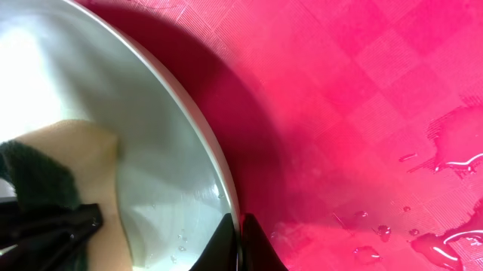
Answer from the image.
Q1. Is the white plate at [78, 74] right of the gripper or left of it? Format: JSON
A1. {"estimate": "left"}

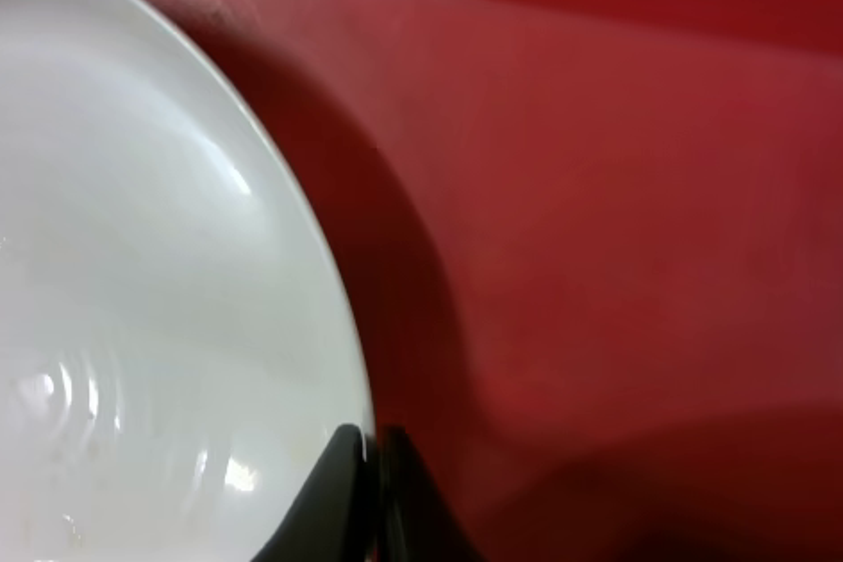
Q2. Is the white plate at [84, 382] right of the gripper or left of it? Format: JSON
A2. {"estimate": "left"}

